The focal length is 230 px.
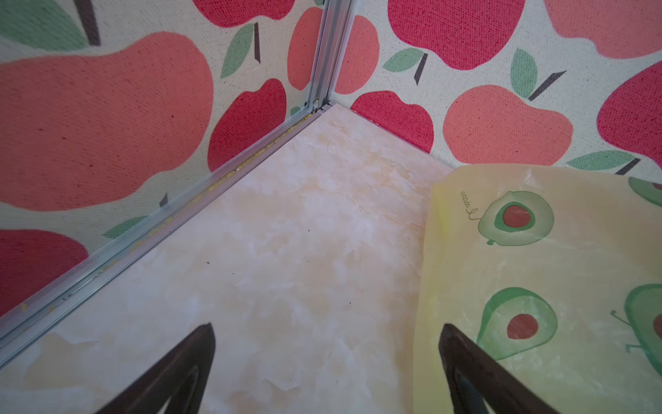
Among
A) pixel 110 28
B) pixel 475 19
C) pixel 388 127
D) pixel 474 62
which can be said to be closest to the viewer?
pixel 110 28

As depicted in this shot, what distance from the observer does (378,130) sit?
0.429 meters

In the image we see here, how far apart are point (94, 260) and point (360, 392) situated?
267 mm

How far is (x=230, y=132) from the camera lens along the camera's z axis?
0.329 m

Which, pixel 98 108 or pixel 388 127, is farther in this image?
pixel 388 127

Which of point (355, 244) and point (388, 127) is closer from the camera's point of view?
point (355, 244)

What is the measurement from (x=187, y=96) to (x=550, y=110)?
49.8 cm

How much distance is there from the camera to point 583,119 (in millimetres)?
337

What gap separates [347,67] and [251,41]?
0.737ft

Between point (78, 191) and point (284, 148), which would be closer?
point (78, 191)

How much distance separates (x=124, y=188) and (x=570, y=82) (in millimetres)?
572

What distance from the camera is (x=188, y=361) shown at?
0.249 ft

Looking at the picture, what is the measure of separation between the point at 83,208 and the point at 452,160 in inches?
21.01

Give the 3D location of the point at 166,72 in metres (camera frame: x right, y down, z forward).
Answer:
(-0.150, -0.114, 0.216)

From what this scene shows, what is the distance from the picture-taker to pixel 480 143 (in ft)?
1.359

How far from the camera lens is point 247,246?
232 mm

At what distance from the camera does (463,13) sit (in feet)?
1.107

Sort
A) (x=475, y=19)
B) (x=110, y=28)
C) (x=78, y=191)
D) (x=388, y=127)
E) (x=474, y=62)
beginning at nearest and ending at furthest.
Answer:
1. (x=110, y=28)
2. (x=78, y=191)
3. (x=475, y=19)
4. (x=474, y=62)
5. (x=388, y=127)

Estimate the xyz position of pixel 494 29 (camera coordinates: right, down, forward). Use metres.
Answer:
(0.241, -0.232, 0.331)

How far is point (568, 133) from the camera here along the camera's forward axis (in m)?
0.353

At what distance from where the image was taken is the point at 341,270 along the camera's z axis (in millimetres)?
242

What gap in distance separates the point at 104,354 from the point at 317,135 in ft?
1.060

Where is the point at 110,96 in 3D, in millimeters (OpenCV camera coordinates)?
(-177, -82, 189)
